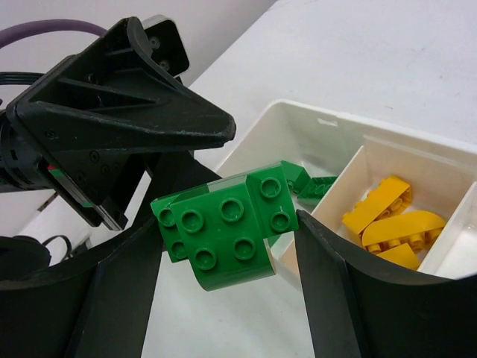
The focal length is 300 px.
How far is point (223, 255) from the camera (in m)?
0.12
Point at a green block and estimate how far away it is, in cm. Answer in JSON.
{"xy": [223, 224], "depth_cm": 11.7}
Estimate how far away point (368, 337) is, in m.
0.07
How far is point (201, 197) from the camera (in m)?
0.12
